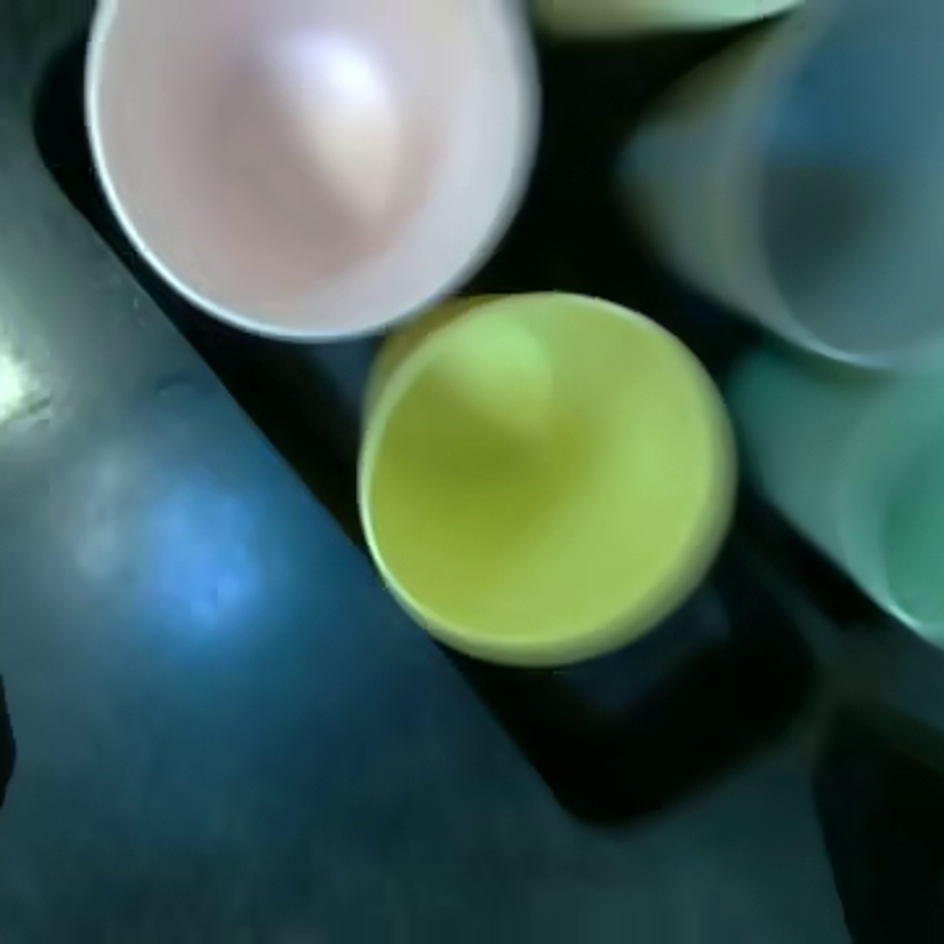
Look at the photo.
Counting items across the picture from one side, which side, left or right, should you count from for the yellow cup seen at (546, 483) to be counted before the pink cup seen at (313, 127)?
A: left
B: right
B
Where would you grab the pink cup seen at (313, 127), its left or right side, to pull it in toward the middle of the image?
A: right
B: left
A
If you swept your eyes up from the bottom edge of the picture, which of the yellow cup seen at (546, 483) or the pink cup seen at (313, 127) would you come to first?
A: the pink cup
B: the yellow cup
B
